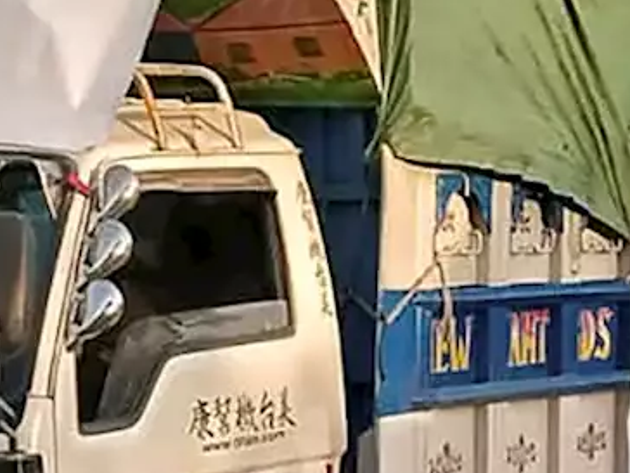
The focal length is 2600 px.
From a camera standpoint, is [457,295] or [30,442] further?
[457,295]

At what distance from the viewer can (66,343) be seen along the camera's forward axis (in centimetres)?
610

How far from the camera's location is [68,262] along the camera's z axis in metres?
6.14

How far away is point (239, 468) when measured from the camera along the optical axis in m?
6.67

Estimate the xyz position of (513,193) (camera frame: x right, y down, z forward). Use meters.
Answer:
(0.61, -0.13, 7.99)

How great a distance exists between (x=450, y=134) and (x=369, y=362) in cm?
71

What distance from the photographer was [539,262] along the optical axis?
26.8ft

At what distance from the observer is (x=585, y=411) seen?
8403 mm

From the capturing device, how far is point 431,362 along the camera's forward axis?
297 inches

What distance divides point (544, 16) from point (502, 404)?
3.91 ft

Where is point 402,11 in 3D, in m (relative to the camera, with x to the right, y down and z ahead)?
(0.24, -0.63, 7.26)

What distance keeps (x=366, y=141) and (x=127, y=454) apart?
1.54m

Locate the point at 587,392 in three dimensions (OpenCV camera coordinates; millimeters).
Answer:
(882, 504, 8418)

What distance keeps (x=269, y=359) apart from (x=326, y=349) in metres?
0.27

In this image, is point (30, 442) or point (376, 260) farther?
point (376, 260)

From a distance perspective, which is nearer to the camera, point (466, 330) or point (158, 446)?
point (158, 446)

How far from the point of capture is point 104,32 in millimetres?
6532

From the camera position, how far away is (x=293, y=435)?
691 centimetres

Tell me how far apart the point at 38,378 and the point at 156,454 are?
1.53ft

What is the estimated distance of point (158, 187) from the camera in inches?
260

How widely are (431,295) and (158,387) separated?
137 cm
